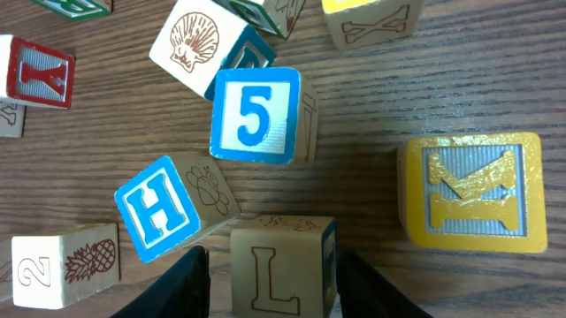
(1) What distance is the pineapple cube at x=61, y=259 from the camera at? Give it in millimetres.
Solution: 118 mm
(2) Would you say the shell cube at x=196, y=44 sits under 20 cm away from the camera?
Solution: yes
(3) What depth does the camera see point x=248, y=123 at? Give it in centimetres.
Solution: 9.1 cm
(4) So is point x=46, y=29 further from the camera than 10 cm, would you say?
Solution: yes
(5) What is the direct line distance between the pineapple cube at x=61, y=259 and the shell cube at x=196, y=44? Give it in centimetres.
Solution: 10.4 cm
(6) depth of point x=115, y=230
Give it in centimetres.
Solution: 14.5 cm
